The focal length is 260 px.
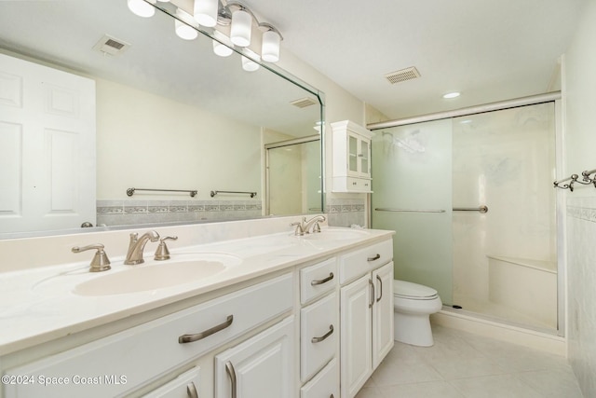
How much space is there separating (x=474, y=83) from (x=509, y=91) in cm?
48

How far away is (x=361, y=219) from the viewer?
2.62m

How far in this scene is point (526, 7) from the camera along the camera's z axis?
140 cm

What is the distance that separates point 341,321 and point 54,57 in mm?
1482

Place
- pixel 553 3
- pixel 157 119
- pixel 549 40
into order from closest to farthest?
pixel 157 119 < pixel 553 3 < pixel 549 40

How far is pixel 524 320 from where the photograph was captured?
2242mm

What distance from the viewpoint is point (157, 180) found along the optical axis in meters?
1.10

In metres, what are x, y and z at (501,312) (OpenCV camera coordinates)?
(1.90, 1.06, 2.45)

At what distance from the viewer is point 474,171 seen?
9.73ft

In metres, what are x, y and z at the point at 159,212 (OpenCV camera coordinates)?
(-0.58, 0.06, 1.10)

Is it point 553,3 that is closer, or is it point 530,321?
point 553,3

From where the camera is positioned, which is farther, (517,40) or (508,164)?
(508,164)

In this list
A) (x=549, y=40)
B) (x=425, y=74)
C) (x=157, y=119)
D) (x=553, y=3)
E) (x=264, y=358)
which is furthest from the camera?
(x=425, y=74)

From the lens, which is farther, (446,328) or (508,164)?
(508,164)

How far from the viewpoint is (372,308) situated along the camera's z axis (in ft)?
4.86

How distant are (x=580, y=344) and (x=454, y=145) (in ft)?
7.00

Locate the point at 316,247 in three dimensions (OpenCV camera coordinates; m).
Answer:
(0.08, 0.22, 1.17)

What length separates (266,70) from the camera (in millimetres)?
1614

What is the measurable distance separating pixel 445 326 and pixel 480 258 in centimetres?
107

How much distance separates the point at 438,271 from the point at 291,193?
1.63m

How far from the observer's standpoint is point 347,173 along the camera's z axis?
2125 mm

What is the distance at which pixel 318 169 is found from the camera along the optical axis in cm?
205

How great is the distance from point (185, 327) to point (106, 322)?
0.17 metres
